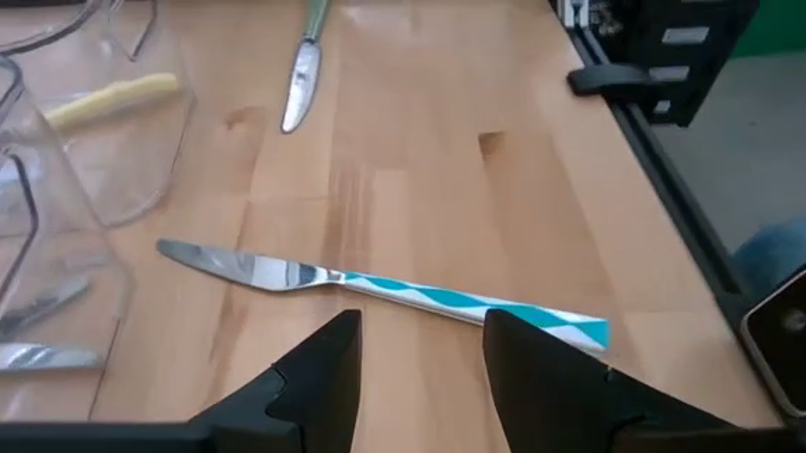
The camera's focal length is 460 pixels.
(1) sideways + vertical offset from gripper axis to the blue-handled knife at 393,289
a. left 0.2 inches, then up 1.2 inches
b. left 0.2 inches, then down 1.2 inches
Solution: b
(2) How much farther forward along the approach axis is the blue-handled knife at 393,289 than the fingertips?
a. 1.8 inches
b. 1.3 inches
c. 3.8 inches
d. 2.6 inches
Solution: c
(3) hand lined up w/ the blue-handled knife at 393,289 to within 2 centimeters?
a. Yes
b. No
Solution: b
